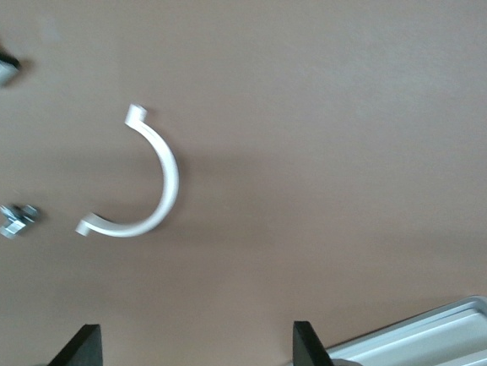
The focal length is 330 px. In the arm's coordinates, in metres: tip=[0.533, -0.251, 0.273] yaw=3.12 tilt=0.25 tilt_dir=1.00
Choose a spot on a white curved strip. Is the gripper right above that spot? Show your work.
White curved strip: pixel (92, 223)
Going straight down, the gripper lands at: (239, 191)
Offset right in the image: about -0.200 m
Offset up in the image: about -0.043 m
Image right, in the arm's axes = (cos(yaw), sin(yaw)) = (cos(3.12), sin(3.12)) = (-1.000, 0.022)
Image up, in the arm's axes = (-sin(yaw), cos(yaw)) = (-0.022, -1.000)
Move = offset right * image right + offset up * image up = -0.200 * (-1.000, 0.022) + (-0.043) * (-0.022, -1.000) = (0.201, 0.039) m
Goal = tip + move = (0.533, -0.251) + (0.201, 0.039) = (0.734, -0.212) m
Length of the move = sqrt(0.201^2 + 0.039^2) = 0.205 m
Lined up (within 0.02 m)? 0.205 >= 0.02, so no
